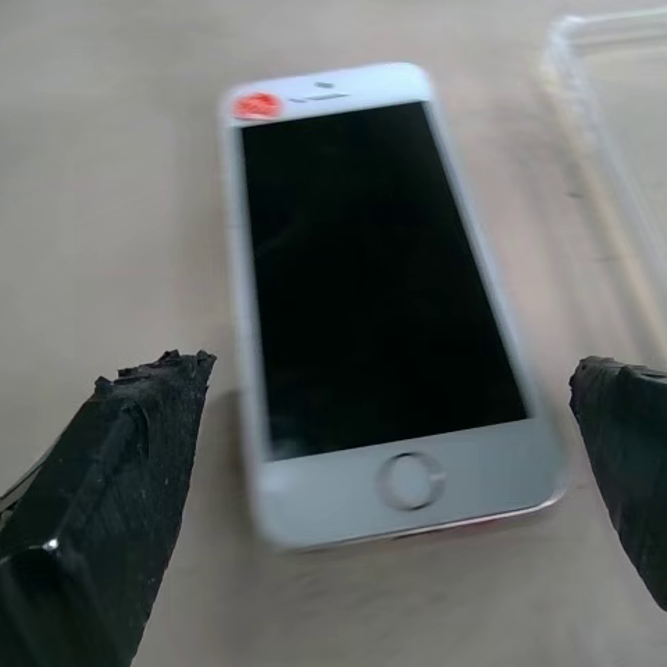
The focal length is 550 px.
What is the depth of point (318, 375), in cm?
10.5
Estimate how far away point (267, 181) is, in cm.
13.0
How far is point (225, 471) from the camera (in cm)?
10.3
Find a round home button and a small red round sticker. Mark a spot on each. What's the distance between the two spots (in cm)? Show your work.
Round home button: at (410, 478), depth ~ 9.5 cm
Small red round sticker: at (259, 104), depth ~ 14.0 cm
Offset in the image plane ~ 9.0 cm
Depth offset = 14.0 - 9.5 = 4.5 cm
Straight-line distance = sqrt(offset in the image plane**2 + depth offset**2) = sqrt(9.0**2 + 4.5**2) = 10.1 cm
